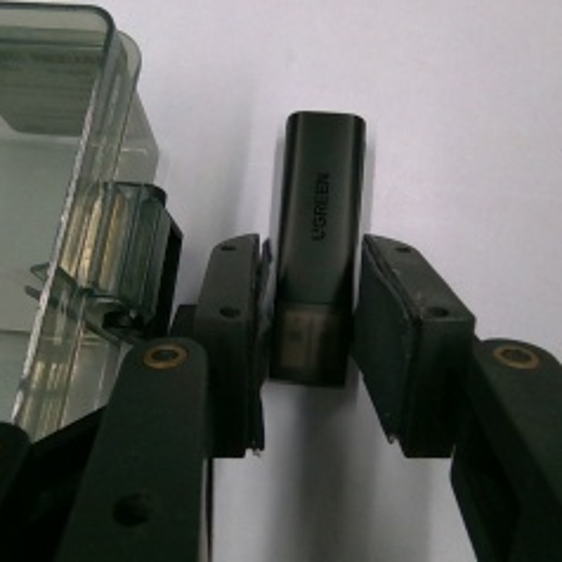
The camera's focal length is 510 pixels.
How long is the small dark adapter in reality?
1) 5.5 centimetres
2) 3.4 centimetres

1) 5.5 centimetres

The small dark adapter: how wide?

1.7 centimetres.

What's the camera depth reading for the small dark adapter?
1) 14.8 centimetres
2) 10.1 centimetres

2) 10.1 centimetres

